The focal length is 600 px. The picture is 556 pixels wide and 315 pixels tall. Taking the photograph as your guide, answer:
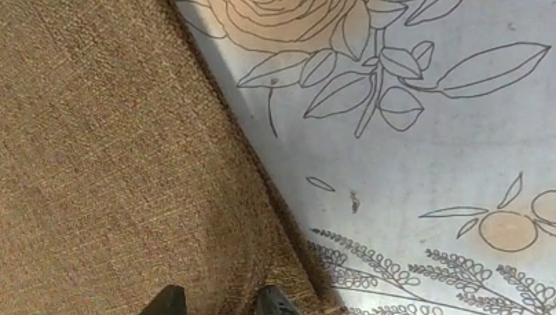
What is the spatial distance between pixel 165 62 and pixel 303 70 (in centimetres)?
3.3

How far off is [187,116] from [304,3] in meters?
0.040

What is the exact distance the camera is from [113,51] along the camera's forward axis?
0.482 ft

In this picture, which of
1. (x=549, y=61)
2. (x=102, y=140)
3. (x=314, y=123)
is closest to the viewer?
(x=549, y=61)

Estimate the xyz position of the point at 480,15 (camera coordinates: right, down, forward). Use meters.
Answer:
(0.037, -0.026, 0.117)

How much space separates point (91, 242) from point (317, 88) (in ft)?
0.307

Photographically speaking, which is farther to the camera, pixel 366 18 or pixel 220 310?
pixel 220 310

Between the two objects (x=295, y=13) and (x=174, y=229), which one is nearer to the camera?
(x=295, y=13)

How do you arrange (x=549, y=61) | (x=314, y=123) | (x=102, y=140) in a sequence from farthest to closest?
(x=102, y=140) > (x=314, y=123) > (x=549, y=61)

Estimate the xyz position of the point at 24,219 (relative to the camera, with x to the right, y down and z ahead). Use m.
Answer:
(-0.085, 0.020, 0.192)

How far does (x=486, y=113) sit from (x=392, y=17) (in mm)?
27

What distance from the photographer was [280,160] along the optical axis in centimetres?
14.8

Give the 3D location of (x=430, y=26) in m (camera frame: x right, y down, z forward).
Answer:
(0.029, -0.025, 0.121)

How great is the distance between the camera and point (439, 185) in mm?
134

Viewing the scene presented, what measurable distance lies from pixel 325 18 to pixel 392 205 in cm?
4.5

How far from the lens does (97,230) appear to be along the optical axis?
0.592 feet

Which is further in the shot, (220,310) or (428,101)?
(220,310)

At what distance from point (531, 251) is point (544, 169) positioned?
0.79 inches

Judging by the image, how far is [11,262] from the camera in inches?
8.09

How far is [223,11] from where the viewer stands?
0.136 meters

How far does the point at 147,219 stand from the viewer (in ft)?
0.559

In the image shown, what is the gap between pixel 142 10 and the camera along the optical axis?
0.139 metres

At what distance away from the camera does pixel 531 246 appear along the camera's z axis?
13.3cm
